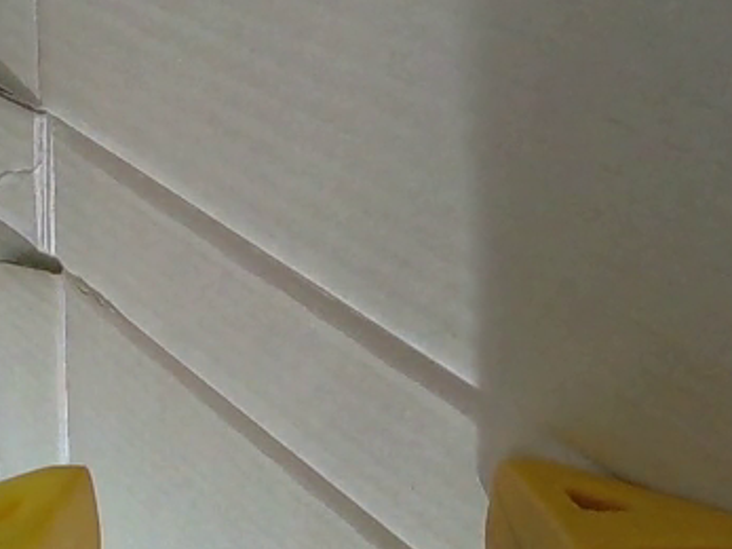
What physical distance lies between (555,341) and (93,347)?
0.091 metres

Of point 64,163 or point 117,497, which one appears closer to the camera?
point 64,163

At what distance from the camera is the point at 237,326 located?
118mm

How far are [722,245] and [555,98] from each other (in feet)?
0.062

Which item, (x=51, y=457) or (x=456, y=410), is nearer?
(x=456, y=410)

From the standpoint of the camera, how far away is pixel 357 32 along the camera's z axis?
0.086m

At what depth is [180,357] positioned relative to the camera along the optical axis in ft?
0.430

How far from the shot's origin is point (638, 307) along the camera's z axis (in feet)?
0.261

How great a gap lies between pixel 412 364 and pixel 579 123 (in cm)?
3.7

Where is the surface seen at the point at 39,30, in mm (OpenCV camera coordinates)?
(-51, -38, 123)

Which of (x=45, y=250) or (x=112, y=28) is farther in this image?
(x=45, y=250)

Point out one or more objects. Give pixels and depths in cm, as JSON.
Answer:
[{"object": "creased panel", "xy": [252, 383], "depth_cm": 12.1}, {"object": "raised panel", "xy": [714, 68], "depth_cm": 6.7}]

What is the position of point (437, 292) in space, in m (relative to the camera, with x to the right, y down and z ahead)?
(0.008, 0.002, 0.093)

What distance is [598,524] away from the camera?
78 millimetres

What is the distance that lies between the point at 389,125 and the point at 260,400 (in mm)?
50

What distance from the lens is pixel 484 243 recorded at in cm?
8.7

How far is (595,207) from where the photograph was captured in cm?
7.8

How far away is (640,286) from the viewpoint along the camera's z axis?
0.258 ft
